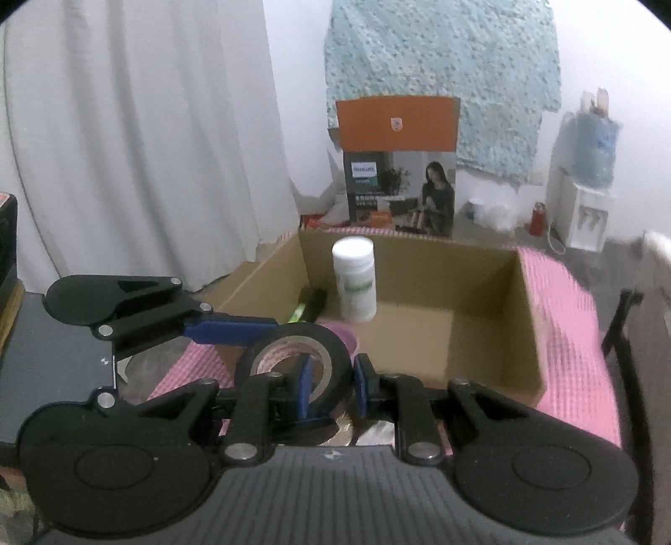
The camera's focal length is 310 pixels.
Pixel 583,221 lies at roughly 1226 mm from the camera.
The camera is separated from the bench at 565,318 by 350 mm.
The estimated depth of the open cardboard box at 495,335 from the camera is 360 mm.
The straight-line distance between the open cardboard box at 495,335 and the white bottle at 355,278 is 197 mm.
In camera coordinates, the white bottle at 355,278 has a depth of 376 mm.
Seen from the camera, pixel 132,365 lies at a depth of 992 mm.
